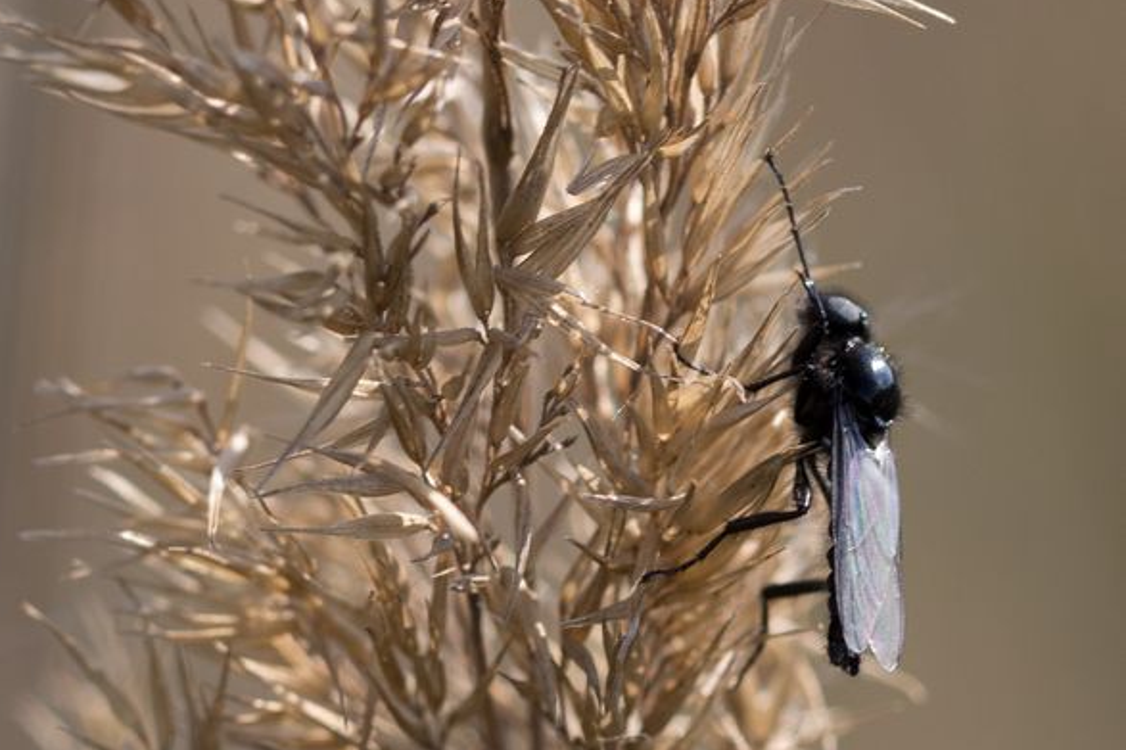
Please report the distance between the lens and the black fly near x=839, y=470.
0.080m
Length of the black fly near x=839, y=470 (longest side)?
0.014m
